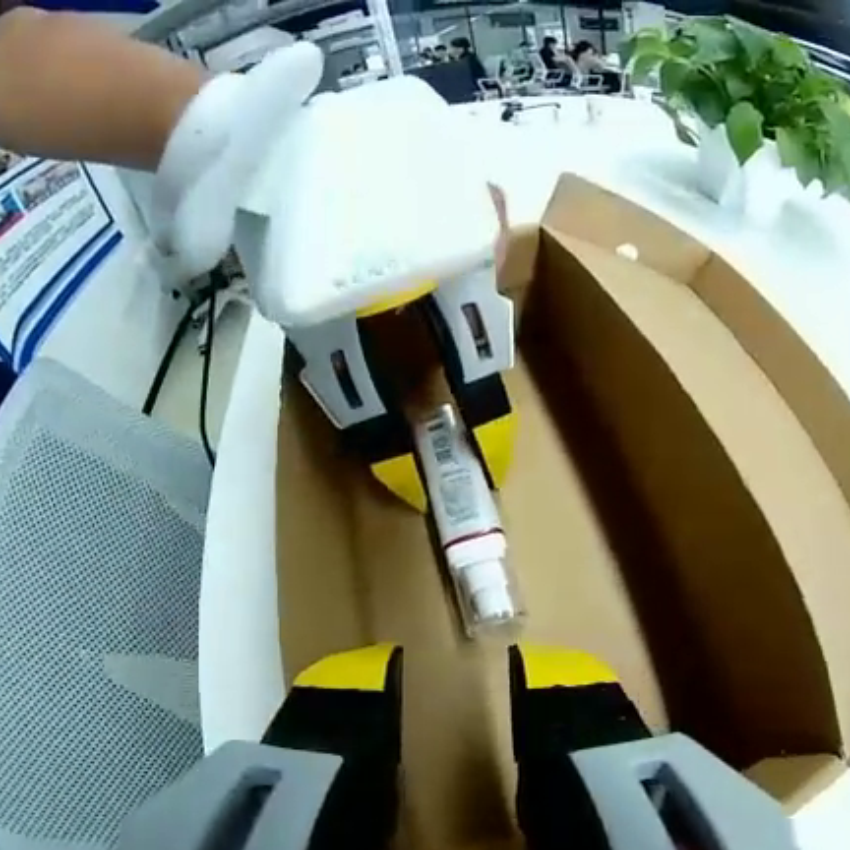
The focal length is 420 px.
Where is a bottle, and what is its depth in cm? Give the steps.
Location: (461, 500)
Opposite edges: (437, 529), (496, 512)
Span in the image = √((496 − 437)² + (529 − 512)²) = 61 px
Actual span ≈ 2.7 cm
Depth = focal length × actual span ÷ span in the image = 420 × 2.7 ÷ 61 = 18.6 cm
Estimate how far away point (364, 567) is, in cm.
20.7
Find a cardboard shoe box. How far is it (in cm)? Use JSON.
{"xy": [715, 532], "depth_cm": 13.1}
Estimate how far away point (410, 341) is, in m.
0.236
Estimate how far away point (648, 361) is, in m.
0.155
